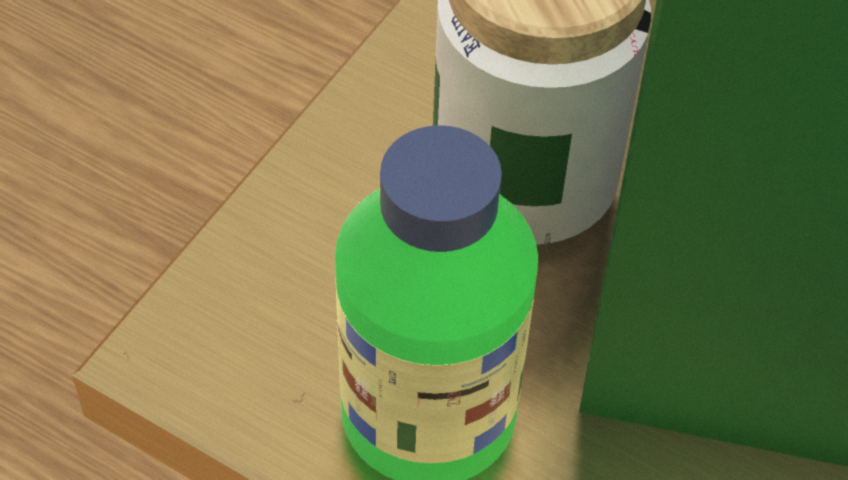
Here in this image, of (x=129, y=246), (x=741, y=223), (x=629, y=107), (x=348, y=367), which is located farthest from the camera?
(x=129, y=246)

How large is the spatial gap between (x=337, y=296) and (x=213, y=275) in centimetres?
9.8

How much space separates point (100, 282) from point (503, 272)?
1250mm

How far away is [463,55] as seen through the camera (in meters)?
0.463

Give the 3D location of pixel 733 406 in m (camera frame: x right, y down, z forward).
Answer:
(0.091, 0.049, 0.469)

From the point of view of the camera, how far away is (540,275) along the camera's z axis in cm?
52.0

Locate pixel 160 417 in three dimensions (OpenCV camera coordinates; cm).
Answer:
(-8.0, 5.4, 48.7)

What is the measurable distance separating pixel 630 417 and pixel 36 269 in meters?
1.219

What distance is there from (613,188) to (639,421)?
80 mm

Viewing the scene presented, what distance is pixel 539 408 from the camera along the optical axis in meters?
0.492

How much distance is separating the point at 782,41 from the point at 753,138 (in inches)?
1.31

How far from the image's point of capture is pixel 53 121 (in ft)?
5.675

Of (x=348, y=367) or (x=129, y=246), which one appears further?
(x=129, y=246)

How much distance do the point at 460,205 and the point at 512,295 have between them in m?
0.035

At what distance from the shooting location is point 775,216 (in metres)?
0.395

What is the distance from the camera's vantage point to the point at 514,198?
1.642 feet

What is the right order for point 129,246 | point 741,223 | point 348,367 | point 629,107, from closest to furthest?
point 741,223 < point 348,367 < point 629,107 < point 129,246

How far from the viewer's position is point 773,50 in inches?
13.76

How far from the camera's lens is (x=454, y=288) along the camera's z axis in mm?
404

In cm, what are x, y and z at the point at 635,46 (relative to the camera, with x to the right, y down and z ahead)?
(6.1, -5.6, 46.5)

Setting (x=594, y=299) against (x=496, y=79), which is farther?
(x=594, y=299)

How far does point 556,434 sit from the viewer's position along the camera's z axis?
1.596 ft

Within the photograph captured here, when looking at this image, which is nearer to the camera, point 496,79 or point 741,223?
point 741,223
